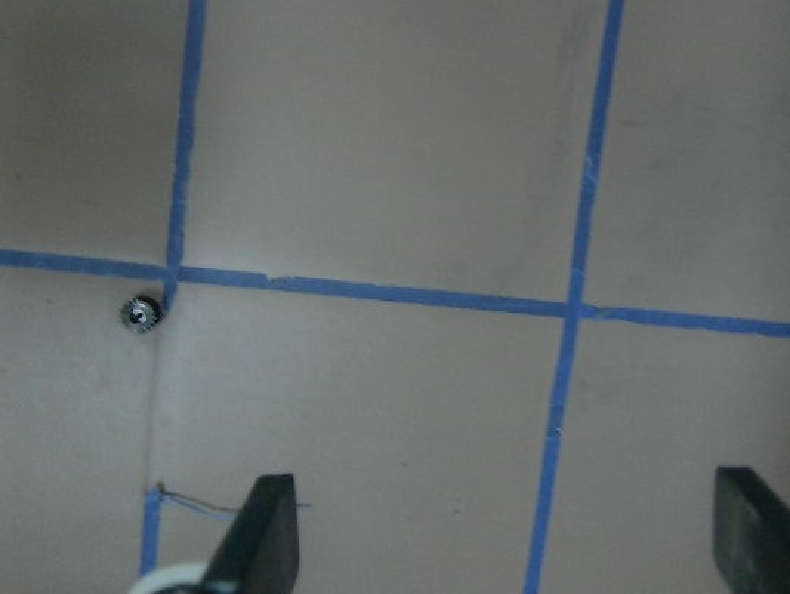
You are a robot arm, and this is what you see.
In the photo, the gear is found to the left of the gripper.
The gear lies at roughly 41.3cm from the camera.
